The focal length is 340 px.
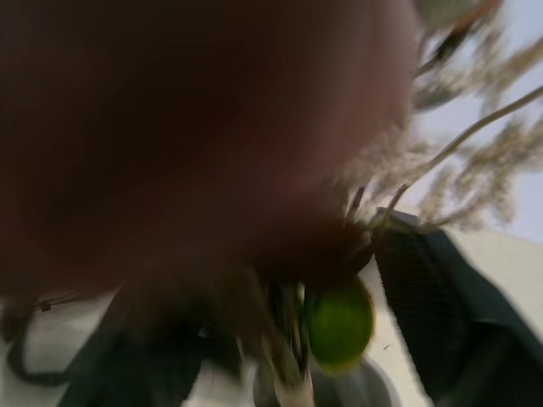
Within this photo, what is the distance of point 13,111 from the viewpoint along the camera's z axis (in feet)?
0.218

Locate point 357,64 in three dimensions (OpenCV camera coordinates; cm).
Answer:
(1.9, -2.9, 7.0)

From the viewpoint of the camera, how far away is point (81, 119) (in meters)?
0.063

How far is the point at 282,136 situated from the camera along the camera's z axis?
0.065 metres

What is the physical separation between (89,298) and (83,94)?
4.1cm

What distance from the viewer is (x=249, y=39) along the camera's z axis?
6.3cm

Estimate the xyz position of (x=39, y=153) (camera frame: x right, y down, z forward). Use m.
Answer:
(-0.043, -0.009, 0.063)

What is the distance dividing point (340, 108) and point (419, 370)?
54 millimetres

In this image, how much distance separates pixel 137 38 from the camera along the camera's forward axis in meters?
0.065

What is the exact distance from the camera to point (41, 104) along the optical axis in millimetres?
63

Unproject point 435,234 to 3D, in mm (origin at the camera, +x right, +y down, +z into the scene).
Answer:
(36, 7, 71)

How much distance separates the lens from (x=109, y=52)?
0.065 m

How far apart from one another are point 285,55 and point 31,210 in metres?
0.058

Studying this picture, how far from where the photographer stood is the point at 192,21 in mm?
65

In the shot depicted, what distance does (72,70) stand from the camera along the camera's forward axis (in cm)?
6.4

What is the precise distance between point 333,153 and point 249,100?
0.021m

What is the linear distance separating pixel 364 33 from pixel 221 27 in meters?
0.030
